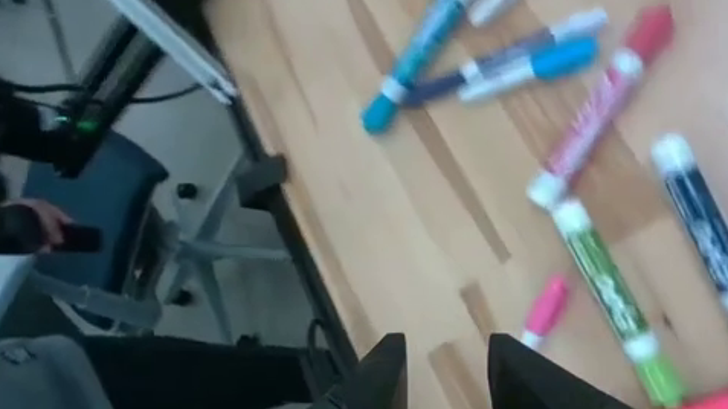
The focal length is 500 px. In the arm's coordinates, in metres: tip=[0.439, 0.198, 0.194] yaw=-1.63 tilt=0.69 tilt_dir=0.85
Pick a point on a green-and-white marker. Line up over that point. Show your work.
Green-and-white marker: at (612, 302)
Going straight down, the gripper lands at: (609, 313)
Offset right in the image ≈ 0.002 m
Offset up in the image ≈ 0.006 m
Image right, in the arm's axes = (cos(yaw), sin(yaw)) = (cos(-1.63), sin(-1.63)) = (-0.059, -0.998)
Image up, in the arm's axes = (-sin(yaw), cos(yaw)) = (0.998, -0.059)
Move = offset right * image right + offset up * image up = 0.002 * (-0.059, -0.998) + 0.006 * (0.998, -0.059) = (0.006, -0.002) m
Goal = tip + move = (0.439, 0.198) + (0.006, -0.002) = (0.445, 0.196) m
Length of the move = sqrt(0.006^2 + (-0.002)^2) = 0.006 m
Already lined up (within 0.02 m)? 0.006 < 0.02, so yes
